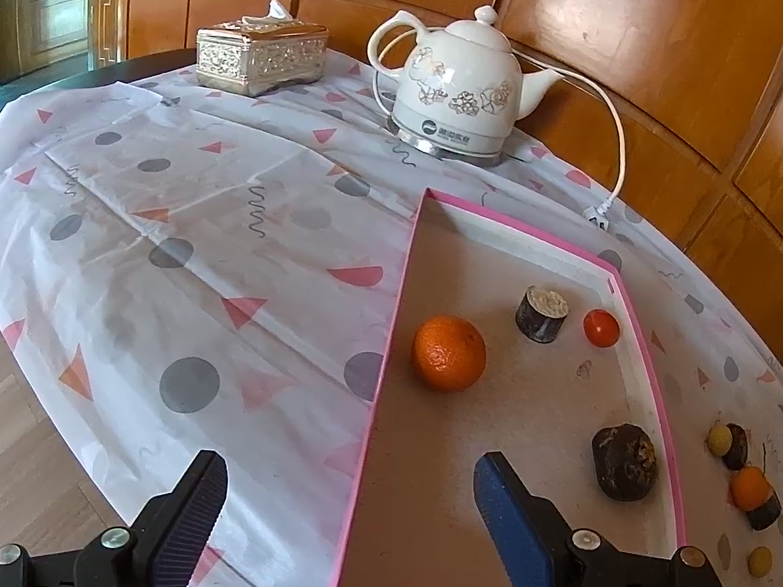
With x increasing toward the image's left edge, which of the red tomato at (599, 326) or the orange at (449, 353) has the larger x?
The orange.
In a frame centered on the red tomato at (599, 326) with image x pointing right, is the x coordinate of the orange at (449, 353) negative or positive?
Negative.
